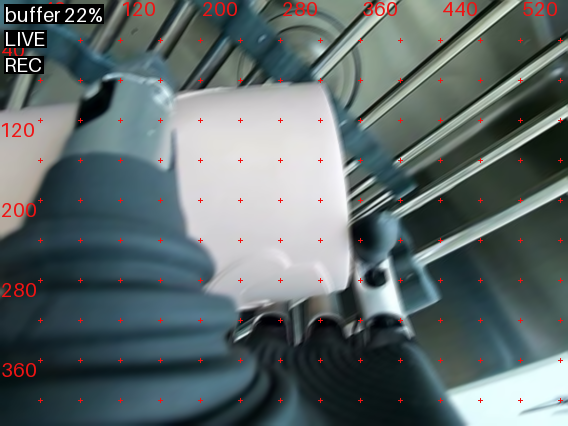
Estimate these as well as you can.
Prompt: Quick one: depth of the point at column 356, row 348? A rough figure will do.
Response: 74 mm

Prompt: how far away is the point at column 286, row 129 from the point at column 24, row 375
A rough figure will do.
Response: 75 mm

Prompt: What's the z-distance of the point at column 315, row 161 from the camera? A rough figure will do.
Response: 82 mm

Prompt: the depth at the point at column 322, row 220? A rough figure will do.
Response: 83 mm

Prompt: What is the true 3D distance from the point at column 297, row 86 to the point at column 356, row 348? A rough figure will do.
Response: 82 mm

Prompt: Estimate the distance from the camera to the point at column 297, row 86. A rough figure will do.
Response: 95 mm

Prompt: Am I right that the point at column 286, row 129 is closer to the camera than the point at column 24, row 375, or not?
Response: no

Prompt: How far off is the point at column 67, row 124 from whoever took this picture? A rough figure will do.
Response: 84 mm

